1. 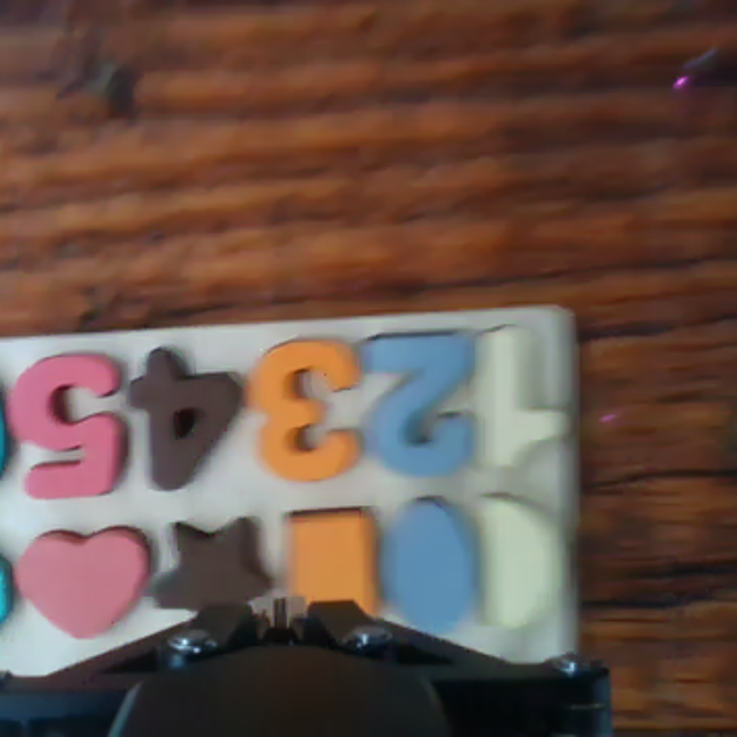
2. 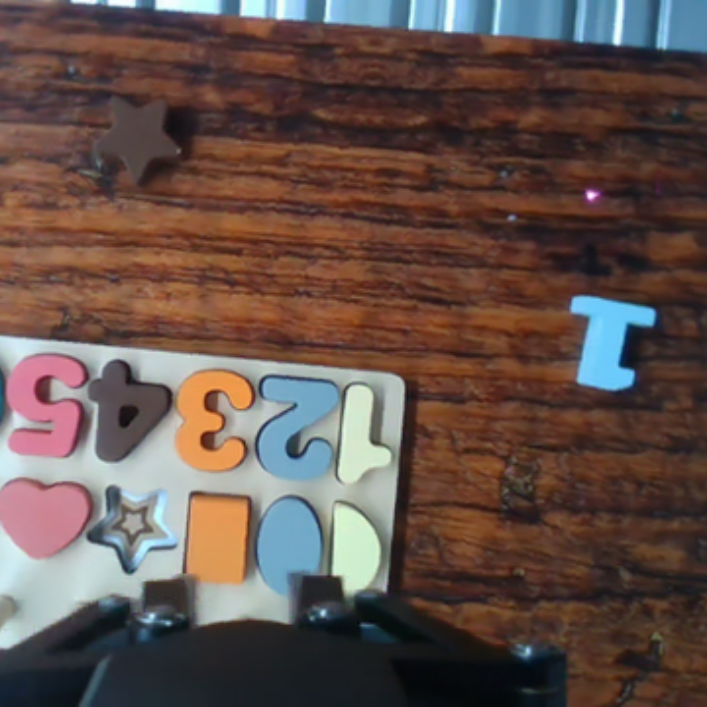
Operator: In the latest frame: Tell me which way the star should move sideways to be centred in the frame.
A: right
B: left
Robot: A
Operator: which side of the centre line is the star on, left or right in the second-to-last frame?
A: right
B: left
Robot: B
